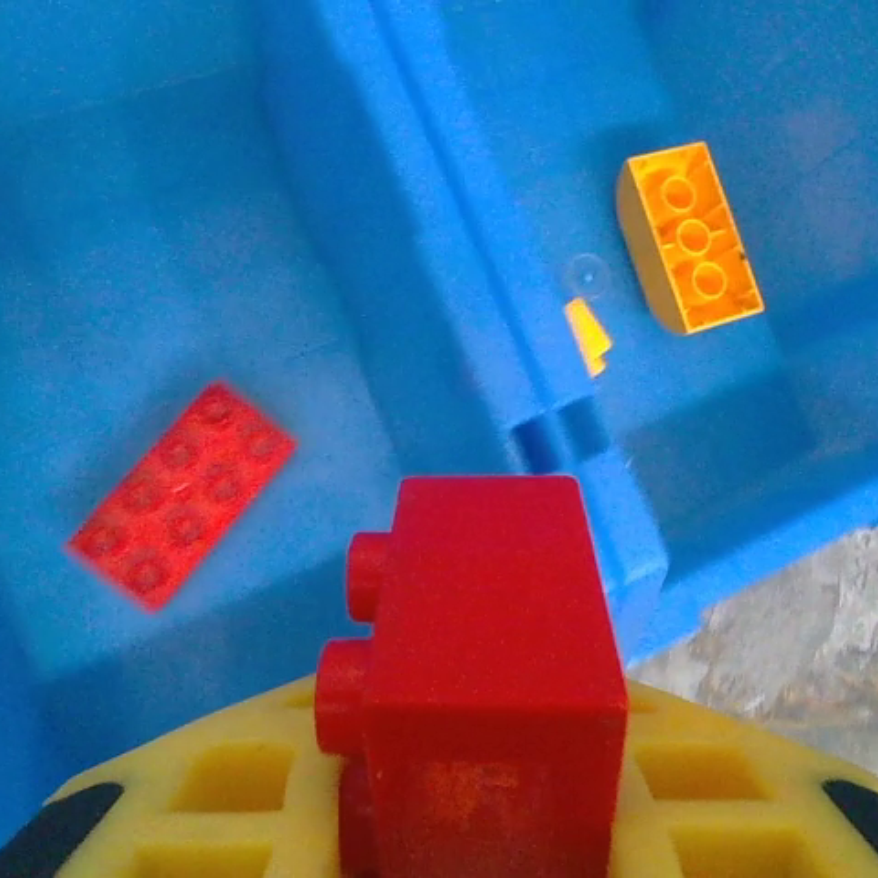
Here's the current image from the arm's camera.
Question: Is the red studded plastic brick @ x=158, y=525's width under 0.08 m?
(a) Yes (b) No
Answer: a

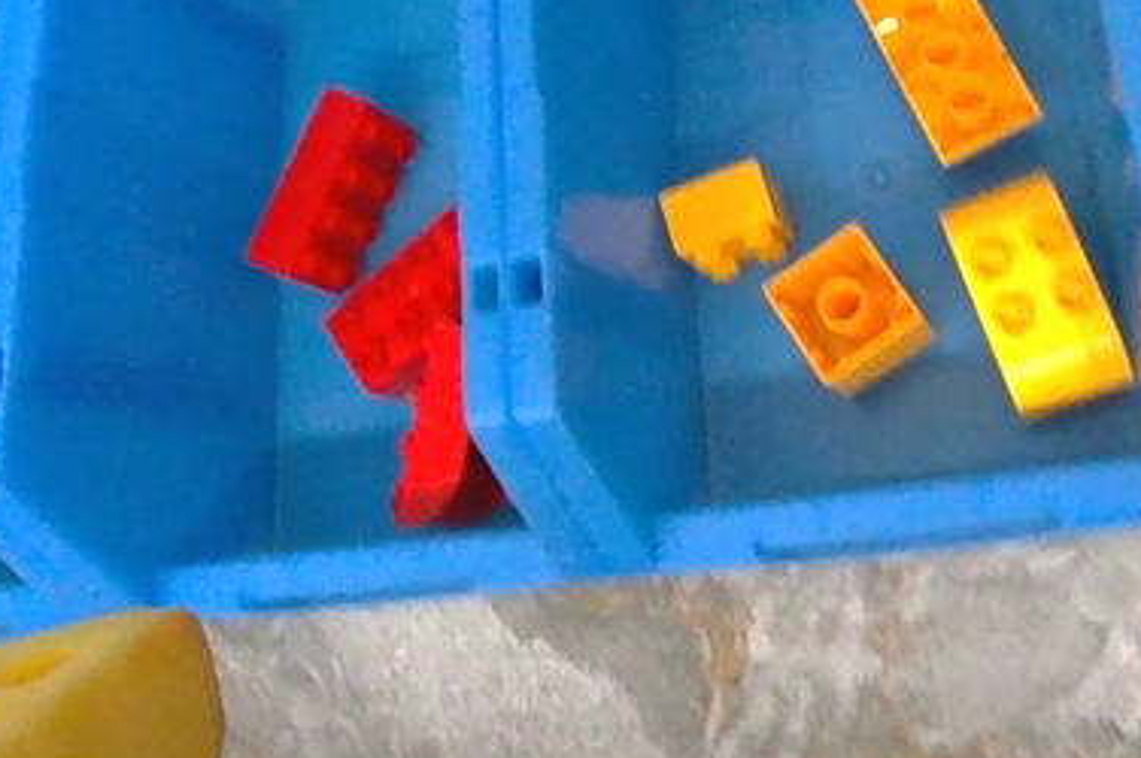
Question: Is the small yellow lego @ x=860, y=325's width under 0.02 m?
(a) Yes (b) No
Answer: b

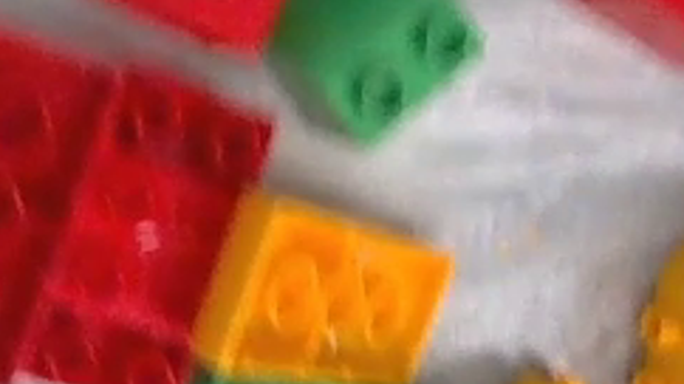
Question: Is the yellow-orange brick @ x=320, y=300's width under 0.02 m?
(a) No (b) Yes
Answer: a

